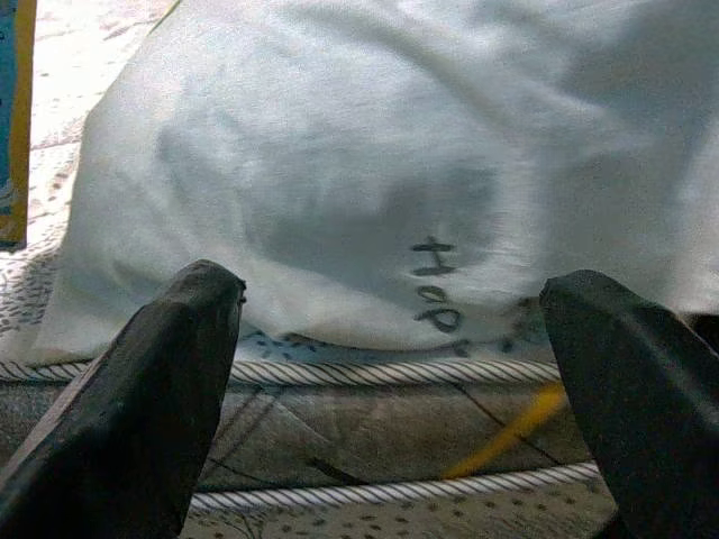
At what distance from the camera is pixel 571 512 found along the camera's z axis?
0.871ft

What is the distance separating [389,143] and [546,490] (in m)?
0.21

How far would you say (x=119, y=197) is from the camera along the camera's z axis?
200 millimetres

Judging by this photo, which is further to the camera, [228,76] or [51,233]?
[51,233]

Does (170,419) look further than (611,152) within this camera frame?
No

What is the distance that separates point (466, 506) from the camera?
0.852 ft

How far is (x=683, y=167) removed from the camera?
158 mm

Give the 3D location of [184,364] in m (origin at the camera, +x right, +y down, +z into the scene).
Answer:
(-0.026, 0.015, 0.069)

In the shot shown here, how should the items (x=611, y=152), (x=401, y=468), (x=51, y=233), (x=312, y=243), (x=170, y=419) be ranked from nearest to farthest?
(x=170, y=419)
(x=611, y=152)
(x=312, y=243)
(x=401, y=468)
(x=51, y=233)

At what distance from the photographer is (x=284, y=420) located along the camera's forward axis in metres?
0.21

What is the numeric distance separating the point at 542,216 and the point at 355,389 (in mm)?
111

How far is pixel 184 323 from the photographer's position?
0.07 metres

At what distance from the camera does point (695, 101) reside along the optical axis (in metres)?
0.15

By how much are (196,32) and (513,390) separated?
8.57 inches

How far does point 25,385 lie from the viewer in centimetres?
21.1

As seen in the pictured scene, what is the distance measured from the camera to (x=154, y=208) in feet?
0.64

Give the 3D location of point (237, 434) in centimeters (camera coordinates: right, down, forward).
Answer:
(-5.7, 7.8, 21.3)

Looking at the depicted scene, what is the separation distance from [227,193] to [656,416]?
16.2cm

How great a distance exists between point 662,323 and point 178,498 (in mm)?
79

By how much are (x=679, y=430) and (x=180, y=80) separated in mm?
203

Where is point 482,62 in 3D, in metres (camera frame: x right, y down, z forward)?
(0.041, -0.069, 0.155)

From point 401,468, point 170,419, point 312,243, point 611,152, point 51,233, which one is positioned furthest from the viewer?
point 51,233

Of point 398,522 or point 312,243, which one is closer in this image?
point 312,243
